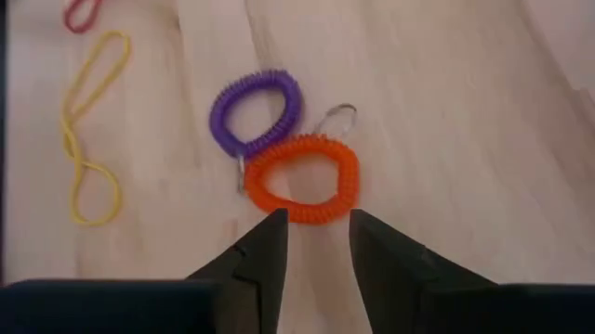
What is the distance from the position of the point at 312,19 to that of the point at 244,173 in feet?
0.327

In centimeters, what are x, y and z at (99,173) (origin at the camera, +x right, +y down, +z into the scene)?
(-12.4, 0.3, 18.8)

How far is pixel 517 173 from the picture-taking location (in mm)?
132

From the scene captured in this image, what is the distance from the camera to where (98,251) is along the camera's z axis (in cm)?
17.6

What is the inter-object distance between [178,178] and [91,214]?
0.206 ft

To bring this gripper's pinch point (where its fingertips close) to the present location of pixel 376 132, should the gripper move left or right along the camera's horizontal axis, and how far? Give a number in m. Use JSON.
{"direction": "right", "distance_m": 0.030}

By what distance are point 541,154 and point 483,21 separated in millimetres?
72

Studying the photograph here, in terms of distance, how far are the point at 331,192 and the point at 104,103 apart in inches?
6.44

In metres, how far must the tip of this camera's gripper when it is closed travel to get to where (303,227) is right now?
0.043

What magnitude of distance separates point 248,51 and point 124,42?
97mm

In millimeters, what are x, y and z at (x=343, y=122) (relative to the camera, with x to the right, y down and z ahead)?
(25, -24, 157)

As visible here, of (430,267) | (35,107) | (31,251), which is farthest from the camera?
(35,107)

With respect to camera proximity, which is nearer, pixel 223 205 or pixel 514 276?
pixel 514 276

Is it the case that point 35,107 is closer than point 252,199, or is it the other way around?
point 252,199

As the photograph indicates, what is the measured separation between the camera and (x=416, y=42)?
15.7cm

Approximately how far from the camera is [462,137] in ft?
0.464

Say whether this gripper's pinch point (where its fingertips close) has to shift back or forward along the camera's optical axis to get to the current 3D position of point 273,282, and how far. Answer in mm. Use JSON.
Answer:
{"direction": "back", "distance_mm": 32}

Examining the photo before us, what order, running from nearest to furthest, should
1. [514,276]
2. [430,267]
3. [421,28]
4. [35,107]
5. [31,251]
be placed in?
[430,267], [514,276], [421,28], [31,251], [35,107]

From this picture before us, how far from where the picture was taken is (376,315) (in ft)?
0.267

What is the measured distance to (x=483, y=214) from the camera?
13.2cm

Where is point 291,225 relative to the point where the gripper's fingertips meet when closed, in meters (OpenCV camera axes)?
(-0.012, 0.010, 0.043)

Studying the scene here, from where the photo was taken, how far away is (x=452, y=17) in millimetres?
155

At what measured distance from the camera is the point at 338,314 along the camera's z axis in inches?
5.42

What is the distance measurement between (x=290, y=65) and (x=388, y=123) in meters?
0.065

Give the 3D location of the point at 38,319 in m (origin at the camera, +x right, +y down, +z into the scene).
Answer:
(-0.030, 0.018, 0.035)

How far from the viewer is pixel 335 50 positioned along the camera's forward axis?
0.167 m

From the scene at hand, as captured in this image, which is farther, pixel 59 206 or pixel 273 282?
pixel 59 206
